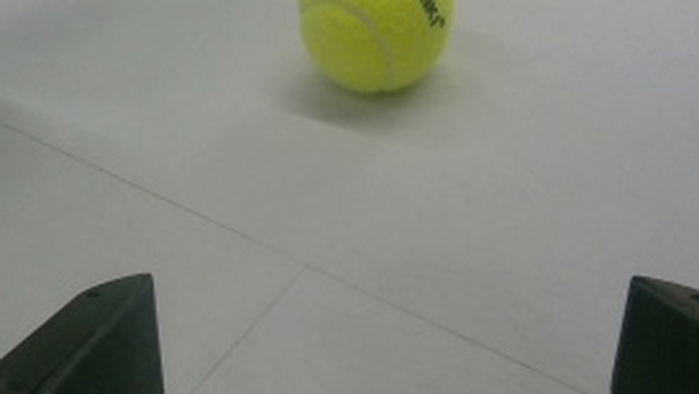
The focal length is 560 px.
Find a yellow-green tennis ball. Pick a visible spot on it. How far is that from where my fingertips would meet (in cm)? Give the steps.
Where the fingertips would meet: pixel (378, 308), depth ≈ 11.2 cm
Yellow-green tennis ball: pixel (375, 11), depth ≈ 21.5 cm
Ahead = object depth - fingertip depth = 21.5 - 11.2 = 10.3 cm
Right of the fingertips ≈ 0.7 cm
Down from the fingertips ≈ -10.9 cm
Distance = √(ahead² + right² + down²) = √(10.3² + 0.7² + (-10.9)²) = 15.0 cm
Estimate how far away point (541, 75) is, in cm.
26.2
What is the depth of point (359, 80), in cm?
23.8
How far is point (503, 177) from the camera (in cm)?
21.7
